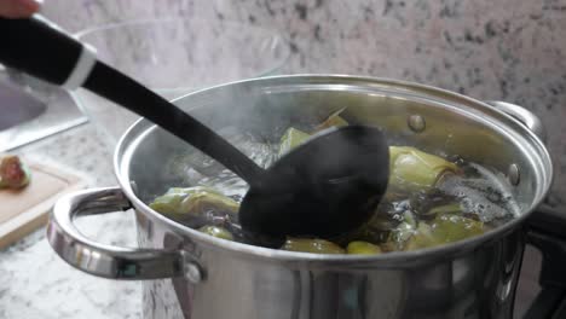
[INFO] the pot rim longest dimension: 215 mm
